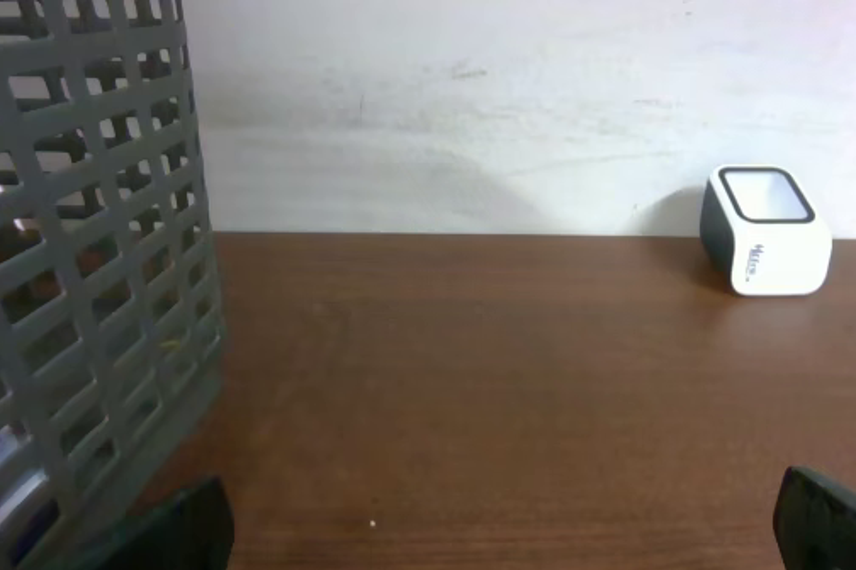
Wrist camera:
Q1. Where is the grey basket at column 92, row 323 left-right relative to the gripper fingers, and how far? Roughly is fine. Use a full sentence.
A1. Laterally, the grey basket at column 92, row 323 lies away from the gripper tips by 19 centimeters left.

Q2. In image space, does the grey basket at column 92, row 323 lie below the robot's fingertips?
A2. No.

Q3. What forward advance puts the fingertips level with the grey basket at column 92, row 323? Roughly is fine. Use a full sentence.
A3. Looking down the gripper's axis, the fingertips are behind the grey basket at column 92, row 323 by 15 centimeters.

